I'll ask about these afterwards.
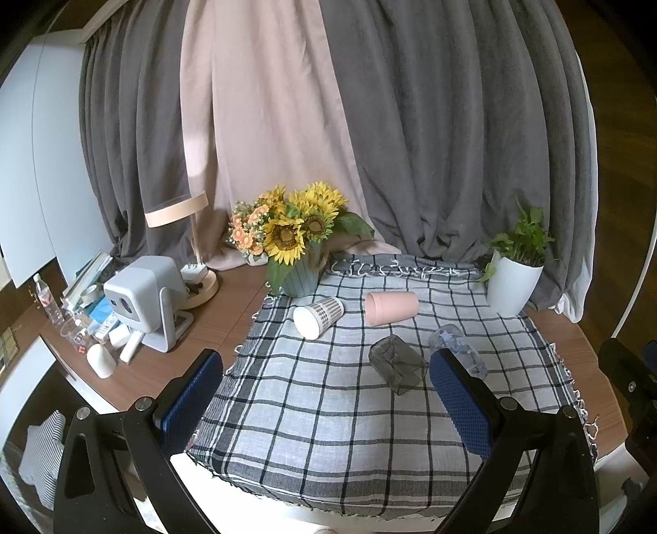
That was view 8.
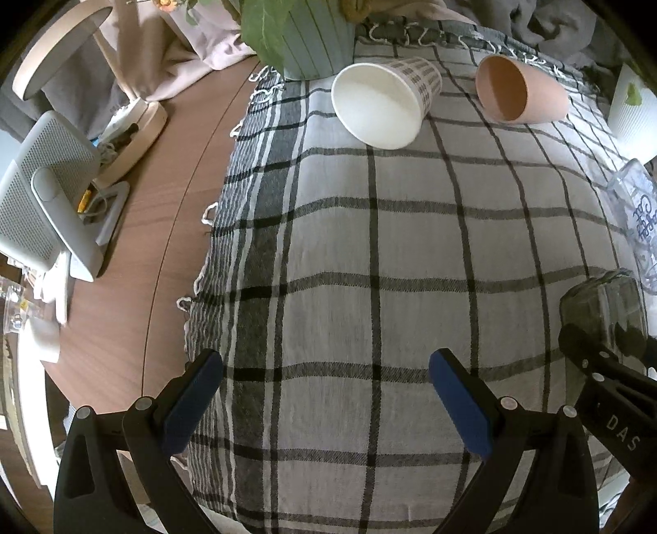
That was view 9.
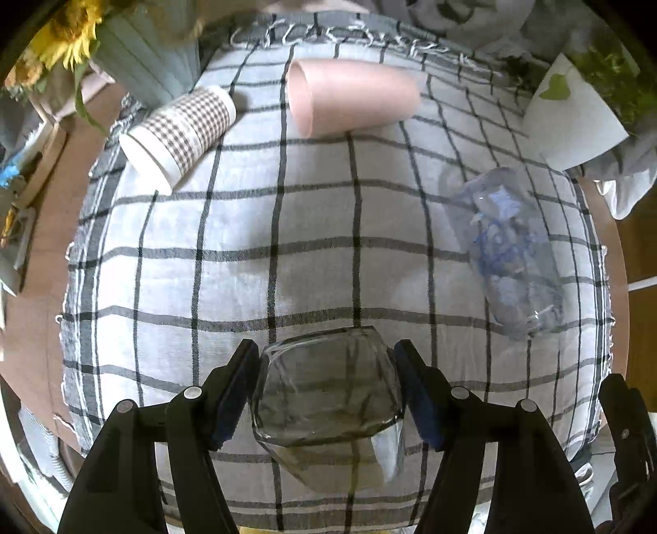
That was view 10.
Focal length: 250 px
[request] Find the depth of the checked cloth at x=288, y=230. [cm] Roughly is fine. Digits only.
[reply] 19
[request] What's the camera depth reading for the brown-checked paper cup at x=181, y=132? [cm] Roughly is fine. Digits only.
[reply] 15
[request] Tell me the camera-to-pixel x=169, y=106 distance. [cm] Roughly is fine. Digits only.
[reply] 14
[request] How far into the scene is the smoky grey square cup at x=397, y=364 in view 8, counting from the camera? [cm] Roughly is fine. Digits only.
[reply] 44
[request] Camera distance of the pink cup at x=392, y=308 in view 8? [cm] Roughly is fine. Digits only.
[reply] 51
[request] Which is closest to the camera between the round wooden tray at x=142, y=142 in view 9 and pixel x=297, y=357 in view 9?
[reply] pixel x=297, y=357 in view 9
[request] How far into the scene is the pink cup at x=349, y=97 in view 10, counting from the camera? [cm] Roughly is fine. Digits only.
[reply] 15
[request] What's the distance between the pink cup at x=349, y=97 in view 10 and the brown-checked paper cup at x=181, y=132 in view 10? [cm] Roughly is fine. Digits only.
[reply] 13
